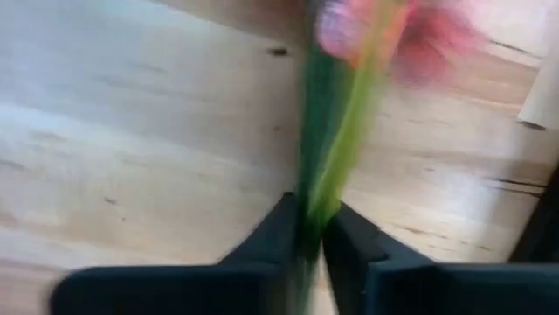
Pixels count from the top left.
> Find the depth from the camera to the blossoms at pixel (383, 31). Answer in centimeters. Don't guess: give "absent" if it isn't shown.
7.5 centimeters.
